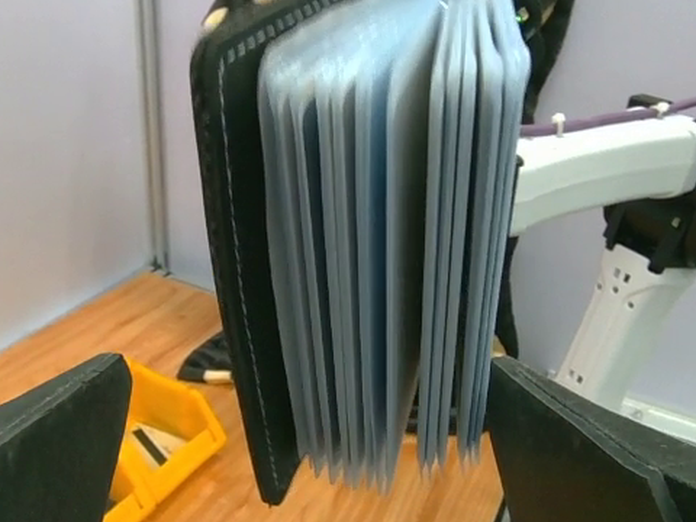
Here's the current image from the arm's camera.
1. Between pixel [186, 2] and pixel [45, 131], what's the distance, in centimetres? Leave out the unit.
30.0
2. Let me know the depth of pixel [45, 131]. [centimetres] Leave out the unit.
88.9
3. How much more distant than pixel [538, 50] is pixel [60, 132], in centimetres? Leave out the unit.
16.4
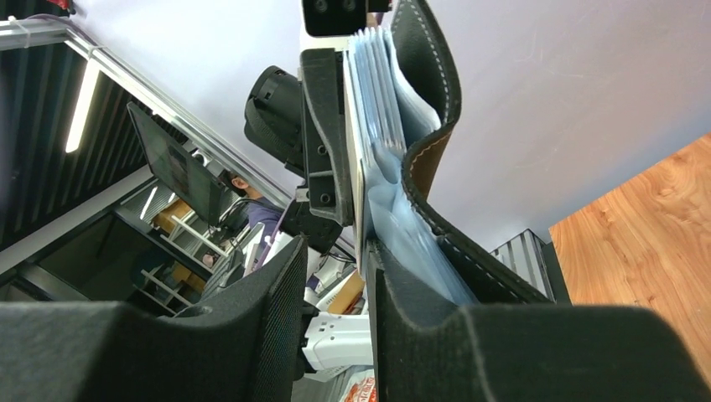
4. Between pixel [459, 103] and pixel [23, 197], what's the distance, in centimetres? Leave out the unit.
410.5
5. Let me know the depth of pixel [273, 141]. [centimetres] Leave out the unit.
32.2
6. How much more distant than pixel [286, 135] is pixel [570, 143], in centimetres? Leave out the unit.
26.7
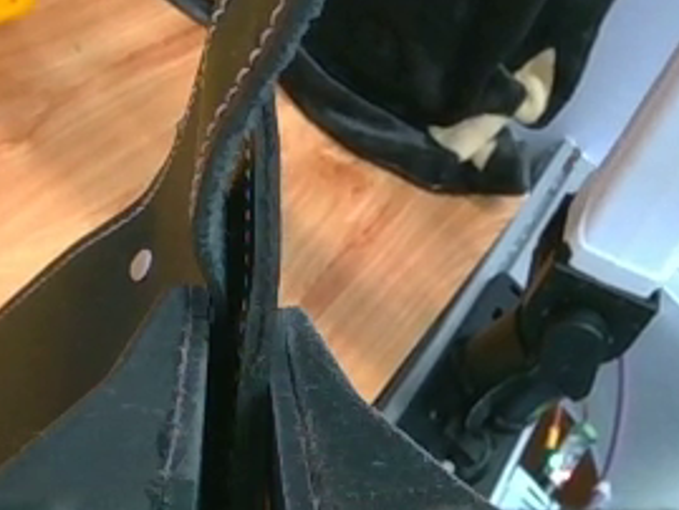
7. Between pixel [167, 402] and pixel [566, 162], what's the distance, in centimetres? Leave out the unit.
86.2
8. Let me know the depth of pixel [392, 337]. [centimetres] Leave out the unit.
69.8
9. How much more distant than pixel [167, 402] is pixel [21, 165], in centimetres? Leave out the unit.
48.5
